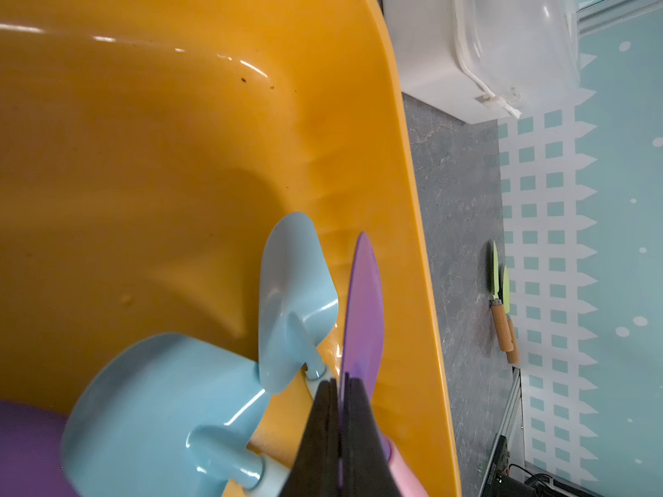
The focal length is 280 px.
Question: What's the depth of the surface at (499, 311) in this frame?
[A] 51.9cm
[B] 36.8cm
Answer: [A] 51.9cm

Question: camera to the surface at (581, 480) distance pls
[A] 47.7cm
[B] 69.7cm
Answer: [B] 69.7cm

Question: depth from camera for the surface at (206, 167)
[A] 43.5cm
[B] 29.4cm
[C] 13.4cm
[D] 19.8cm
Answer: [C] 13.4cm

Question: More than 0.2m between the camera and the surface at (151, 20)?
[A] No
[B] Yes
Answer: [A] No

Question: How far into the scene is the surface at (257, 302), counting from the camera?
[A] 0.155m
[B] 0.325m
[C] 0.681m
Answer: [A] 0.155m

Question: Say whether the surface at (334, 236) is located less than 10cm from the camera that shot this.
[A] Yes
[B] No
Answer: [B] No

